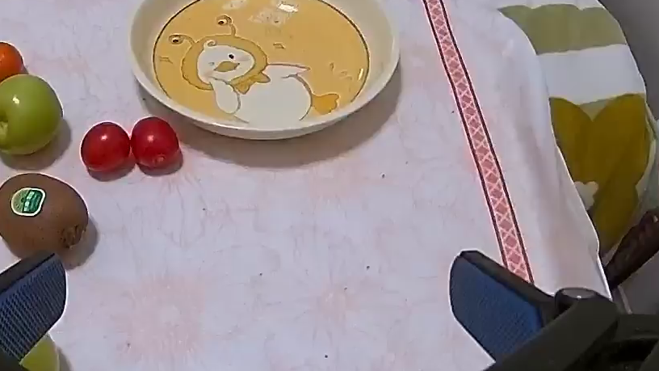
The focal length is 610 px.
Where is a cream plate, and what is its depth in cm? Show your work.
Position in the image: (254, 44)
Opposite edges: (130, 44), (397, 44)
Apparent size = 397 − 130 = 267 px
Real size ≈ 19.5 cm
Distance = focal length × real size / apparent size = 610 × 19.5 / 267 = 44.6 cm
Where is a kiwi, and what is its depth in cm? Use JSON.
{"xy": [35, 212], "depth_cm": 32.2}
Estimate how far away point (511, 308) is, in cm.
10.0
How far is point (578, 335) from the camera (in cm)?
7.0
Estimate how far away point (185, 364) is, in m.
0.302
